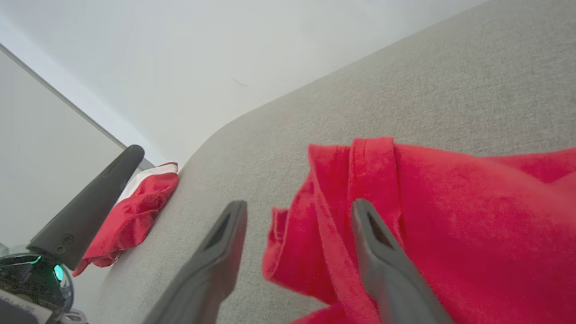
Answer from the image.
Query: What is the depth value of the spot at (215, 264), in millimeters?
Result: 80 mm
Query: What is the depth value of the spot at (41, 10), in millimeters?
Result: 805 mm
Query: What is the depth value of the spot at (117, 43), in millimeters?
Result: 794 mm
Query: What is the depth value of the spot at (185, 192), in millimeters?
Result: 400 mm
Query: What is the depth value of the spot at (574, 48), in millimeters?
Result: 160 mm
Query: What is the depth value of the spot at (215, 264), in millimeters?
Result: 80 mm
